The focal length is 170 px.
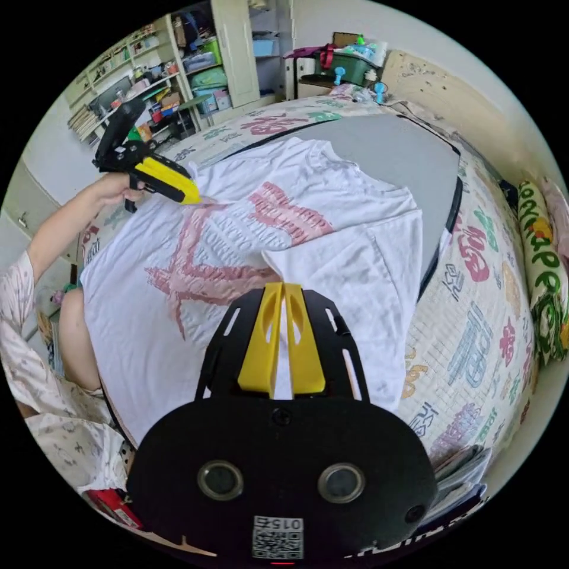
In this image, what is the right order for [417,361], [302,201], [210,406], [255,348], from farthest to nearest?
[302,201] > [417,361] > [255,348] > [210,406]

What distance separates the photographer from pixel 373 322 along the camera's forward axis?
20.9 centimetres

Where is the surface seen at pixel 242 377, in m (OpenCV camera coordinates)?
(-0.016, 0.036, 0.061)

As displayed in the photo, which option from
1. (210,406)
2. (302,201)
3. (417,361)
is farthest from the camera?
(302,201)

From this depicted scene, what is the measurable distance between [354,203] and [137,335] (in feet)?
1.529

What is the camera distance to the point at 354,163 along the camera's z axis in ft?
1.005

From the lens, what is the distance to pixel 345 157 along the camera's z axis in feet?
1.050

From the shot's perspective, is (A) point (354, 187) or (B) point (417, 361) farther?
(A) point (354, 187)

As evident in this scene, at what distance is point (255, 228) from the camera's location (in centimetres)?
26.3

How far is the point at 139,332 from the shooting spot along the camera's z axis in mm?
231

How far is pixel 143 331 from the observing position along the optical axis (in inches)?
9.11

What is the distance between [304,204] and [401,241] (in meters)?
0.183

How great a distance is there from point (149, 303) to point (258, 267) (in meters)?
0.213

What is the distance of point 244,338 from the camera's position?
0.078 metres

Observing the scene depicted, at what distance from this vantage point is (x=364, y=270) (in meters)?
0.229

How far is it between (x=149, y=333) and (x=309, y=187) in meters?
0.396

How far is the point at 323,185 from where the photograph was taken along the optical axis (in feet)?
0.929

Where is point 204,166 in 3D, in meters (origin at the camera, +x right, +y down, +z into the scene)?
(-0.211, -0.333, 0.350)

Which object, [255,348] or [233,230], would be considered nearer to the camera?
[255,348]

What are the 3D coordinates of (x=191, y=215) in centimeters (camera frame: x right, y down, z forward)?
(-18.2, -15.0, 28.9)

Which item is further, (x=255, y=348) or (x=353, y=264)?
(x=353, y=264)

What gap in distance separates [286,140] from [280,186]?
0.686 ft

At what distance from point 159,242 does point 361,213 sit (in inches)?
15.48
